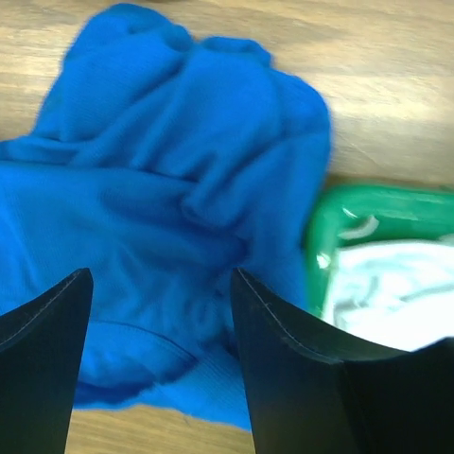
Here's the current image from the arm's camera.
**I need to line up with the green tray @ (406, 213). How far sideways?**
right 3.5 inches

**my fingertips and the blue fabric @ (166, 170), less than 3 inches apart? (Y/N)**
Y

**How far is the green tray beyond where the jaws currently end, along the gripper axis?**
0.3 inches

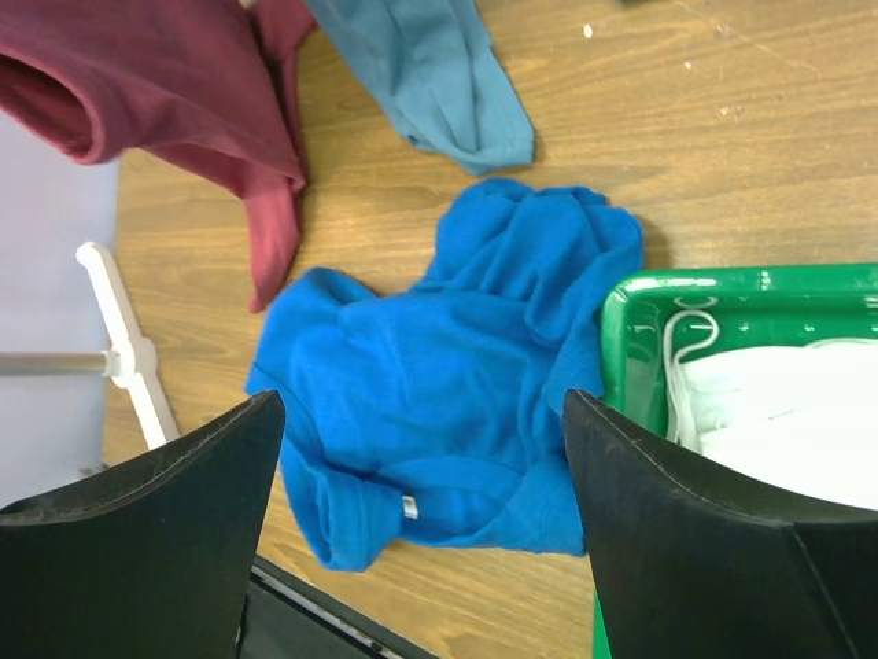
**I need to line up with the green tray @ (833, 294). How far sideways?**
right 5.7 inches

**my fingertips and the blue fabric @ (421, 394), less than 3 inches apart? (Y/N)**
N

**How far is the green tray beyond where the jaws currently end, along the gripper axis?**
2.0 inches

